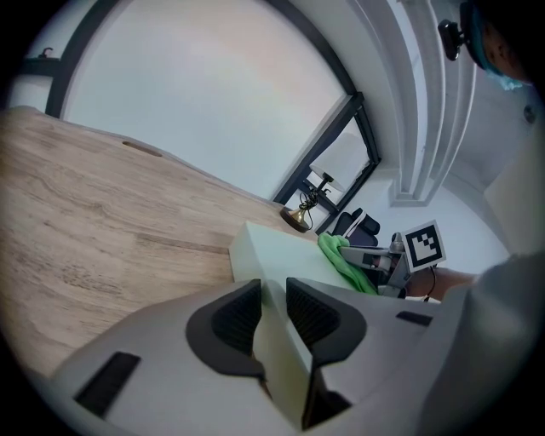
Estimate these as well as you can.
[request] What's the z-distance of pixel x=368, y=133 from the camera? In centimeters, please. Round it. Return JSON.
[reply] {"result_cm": 90}
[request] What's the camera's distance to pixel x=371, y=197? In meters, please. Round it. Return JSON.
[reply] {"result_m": 1.26}
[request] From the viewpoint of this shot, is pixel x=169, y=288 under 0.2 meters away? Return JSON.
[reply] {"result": true}
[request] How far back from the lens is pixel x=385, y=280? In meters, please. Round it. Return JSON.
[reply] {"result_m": 0.17}
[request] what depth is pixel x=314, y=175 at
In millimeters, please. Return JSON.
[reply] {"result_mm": 1057}
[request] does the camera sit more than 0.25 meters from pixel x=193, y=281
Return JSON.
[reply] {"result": false}
